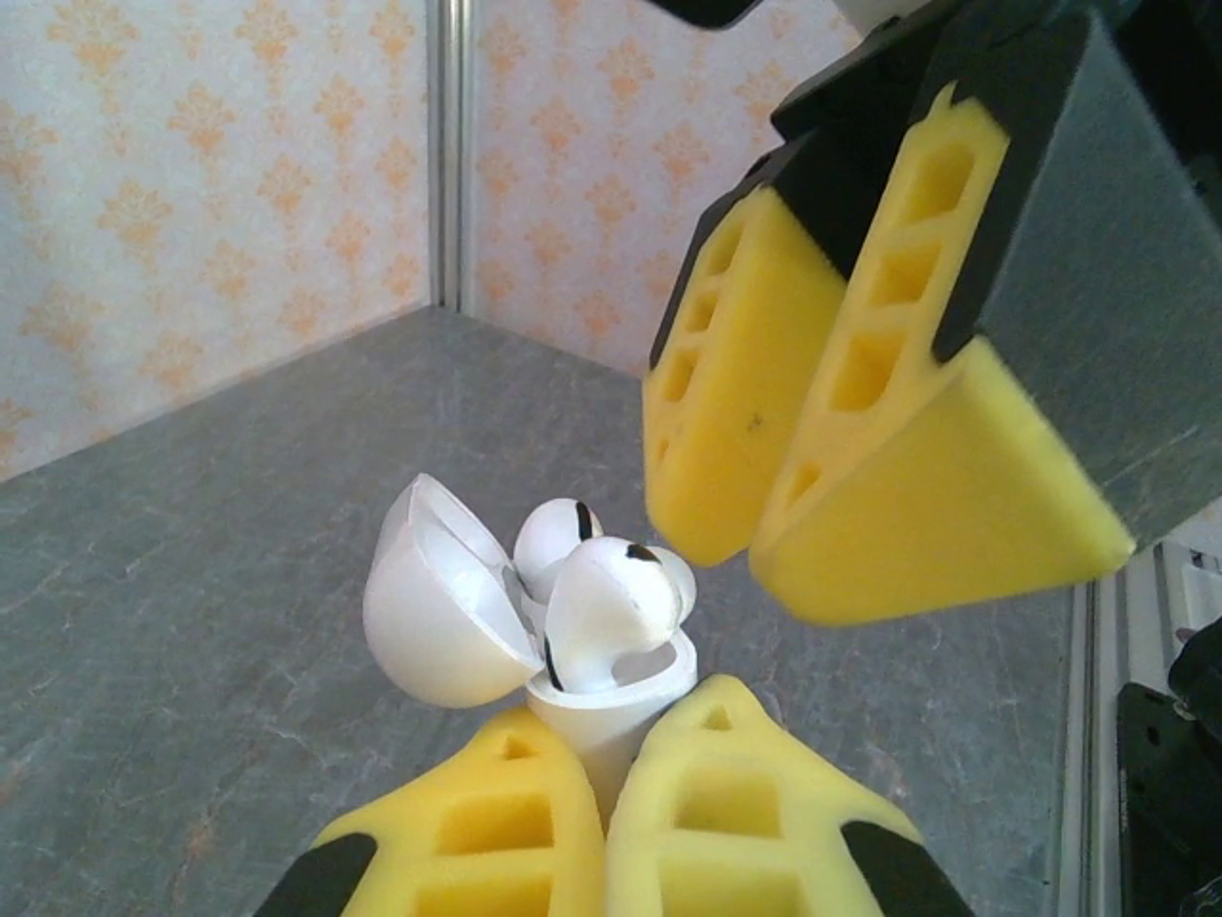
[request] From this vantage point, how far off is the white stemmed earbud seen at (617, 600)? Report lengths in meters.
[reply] The depth is 0.083 m.
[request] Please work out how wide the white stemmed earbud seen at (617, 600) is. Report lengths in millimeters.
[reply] Probably around 15 mm.
